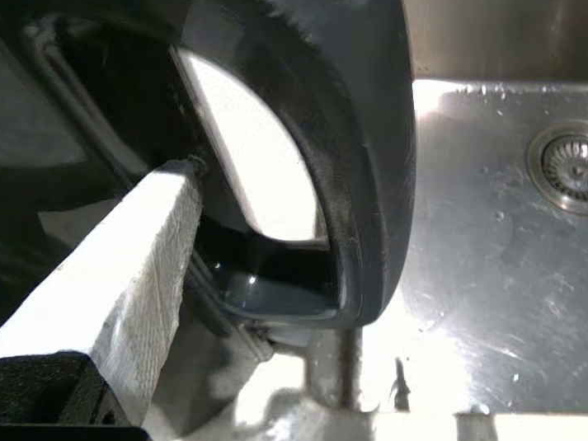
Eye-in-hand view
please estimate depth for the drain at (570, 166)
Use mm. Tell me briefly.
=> About 536 mm.
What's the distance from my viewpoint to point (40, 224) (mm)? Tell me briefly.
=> Point (40, 224) sits about 136 mm away.
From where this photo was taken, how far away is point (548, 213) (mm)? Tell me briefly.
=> 517 mm from the camera.
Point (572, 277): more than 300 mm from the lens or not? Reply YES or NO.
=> YES
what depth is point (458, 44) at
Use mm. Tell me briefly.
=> Roughly 541 mm.
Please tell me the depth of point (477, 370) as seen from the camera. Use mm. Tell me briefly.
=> About 461 mm from the camera.
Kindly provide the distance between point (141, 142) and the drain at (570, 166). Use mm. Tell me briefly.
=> I'd say 521 mm.
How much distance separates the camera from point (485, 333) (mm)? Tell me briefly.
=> Its depth is about 474 mm.
